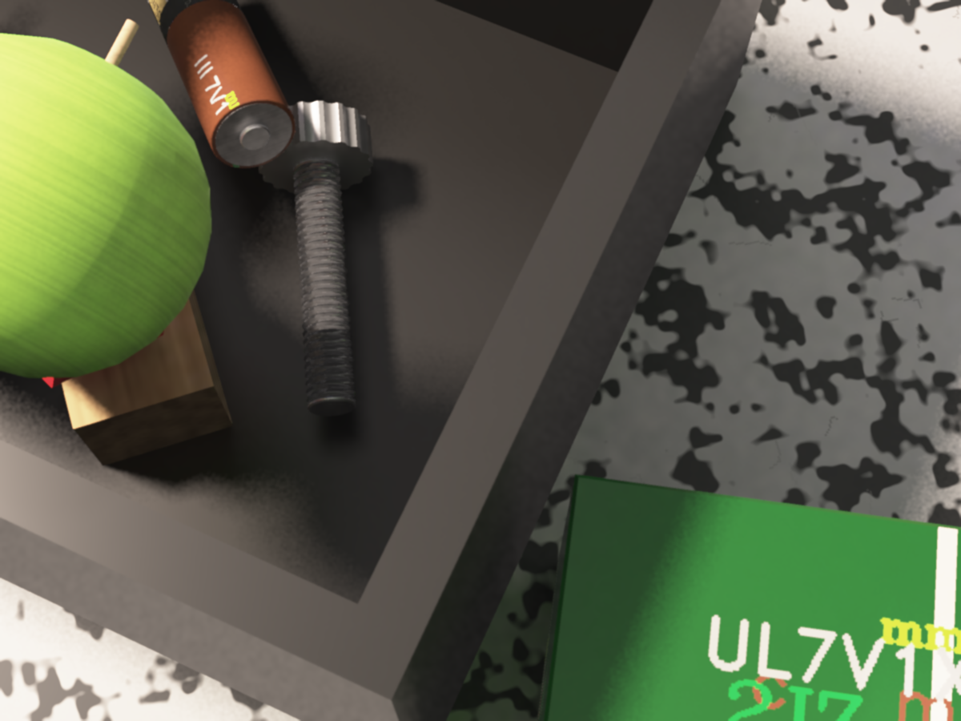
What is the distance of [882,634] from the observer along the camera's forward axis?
0.289 meters

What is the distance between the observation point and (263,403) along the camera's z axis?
382 millimetres

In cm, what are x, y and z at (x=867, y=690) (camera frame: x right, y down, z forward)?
(7.2, 6.1, 28.5)

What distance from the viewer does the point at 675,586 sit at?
292 millimetres

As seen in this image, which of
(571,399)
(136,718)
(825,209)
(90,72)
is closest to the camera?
(90,72)

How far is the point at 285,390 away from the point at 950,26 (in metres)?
0.208

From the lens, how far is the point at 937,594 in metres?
0.291

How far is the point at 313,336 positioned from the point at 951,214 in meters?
0.170

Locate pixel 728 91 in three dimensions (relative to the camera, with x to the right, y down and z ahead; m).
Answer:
(0.064, -0.069, 0.397)

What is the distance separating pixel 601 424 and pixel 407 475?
0.050 meters

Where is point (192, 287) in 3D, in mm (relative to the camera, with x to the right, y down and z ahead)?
(-54, -13, 286)

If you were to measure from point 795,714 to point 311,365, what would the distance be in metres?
0.144

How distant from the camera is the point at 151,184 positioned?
0.263m

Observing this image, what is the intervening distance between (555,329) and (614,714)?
0.244 feet

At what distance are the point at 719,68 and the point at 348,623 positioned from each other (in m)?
0.163

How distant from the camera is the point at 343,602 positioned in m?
0.246

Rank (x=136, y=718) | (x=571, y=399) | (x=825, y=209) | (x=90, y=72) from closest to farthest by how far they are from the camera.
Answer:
(x=90, y=72), (x=571, y=399), (x=136, y=718), (x=825, y=209)

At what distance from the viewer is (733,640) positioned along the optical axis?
0.288 m

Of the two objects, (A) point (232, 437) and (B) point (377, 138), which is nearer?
(A) point (232, 437)

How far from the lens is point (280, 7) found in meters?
0.422

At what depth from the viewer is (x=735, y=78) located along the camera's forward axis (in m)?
0.403

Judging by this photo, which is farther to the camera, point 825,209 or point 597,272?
point 825,209
